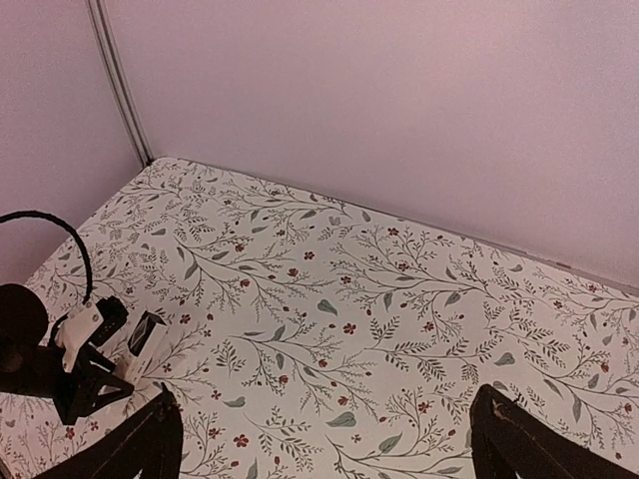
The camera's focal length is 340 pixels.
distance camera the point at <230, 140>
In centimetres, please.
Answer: 65.3
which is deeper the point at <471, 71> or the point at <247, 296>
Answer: point at <247, 296>
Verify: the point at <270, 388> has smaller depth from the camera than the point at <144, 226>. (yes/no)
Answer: Yes
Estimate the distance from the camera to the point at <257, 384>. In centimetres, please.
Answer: 38.9
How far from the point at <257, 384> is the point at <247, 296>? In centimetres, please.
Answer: 13.7
